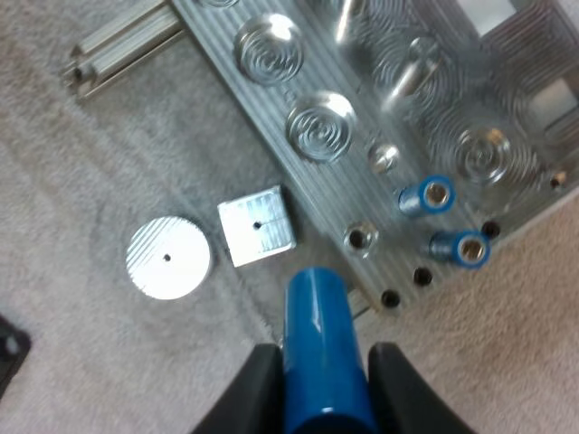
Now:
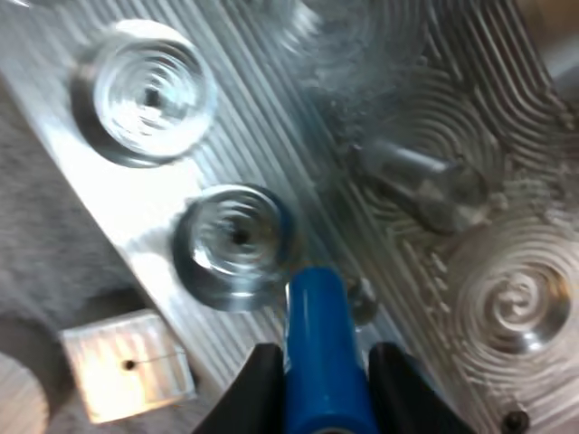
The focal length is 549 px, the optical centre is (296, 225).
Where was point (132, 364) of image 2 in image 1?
[259, 225]
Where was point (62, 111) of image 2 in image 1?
[230, 63]
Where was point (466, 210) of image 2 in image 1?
[430, 64]
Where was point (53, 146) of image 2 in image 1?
[226, 80]
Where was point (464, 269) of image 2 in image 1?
[444, 135]
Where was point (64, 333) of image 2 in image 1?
[217, 206]
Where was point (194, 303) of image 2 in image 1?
[296, 161]
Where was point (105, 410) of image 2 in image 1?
[240, 254]
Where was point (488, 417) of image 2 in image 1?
[471, 225]
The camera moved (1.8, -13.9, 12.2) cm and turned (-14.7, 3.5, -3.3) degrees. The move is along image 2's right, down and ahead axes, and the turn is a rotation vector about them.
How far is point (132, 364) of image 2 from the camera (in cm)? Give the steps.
Same point in image 1: (259, 225)
Lens distortion: small
Without the rotation = (259, 225) rotated by (14.7, -3.5, 3.3) degrees = (227, 77)
Disparity in y = 77 − 364 = -287 px
Pixels from centre = 77 − 225 = -148 px
Depth = (focal length × move down − pixels from centre × move ahead) / disparity = (549 × (-13.9) − (-148) × 12.2) / (-287) = (-7631.1 − (-1805.6)) / (-287) = -5825.5 / (-287) = 20.3 cm
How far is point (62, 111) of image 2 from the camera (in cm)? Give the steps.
Same point in image 1: (230, 63)
Lens distortion: small
Without the rotation = (230, 63) rotated by (14.7, -3.5, 3.3) degrees = (200, -114)
Disparity in y = -114 − 111 = -225 px
Pixels from centre = -114 − 225 = -339 px
Depth = (focal length × move down − pixels from centre × move ahead) / disparity = (549 × (-13.9) − (-339) × 12.2) / (-225) = (-7631.1 − (-4135.8)) / (-225) = -3495.3 / (-225) = 15.5 cm
